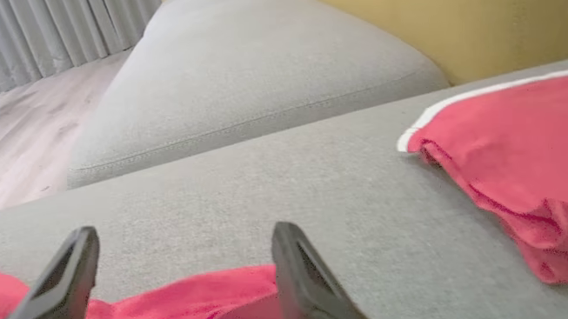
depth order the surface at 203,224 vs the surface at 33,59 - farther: The surface at 33,59
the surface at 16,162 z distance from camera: 1.7m
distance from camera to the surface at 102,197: 0.4m
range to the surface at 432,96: 0.4m
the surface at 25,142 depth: 1.9m
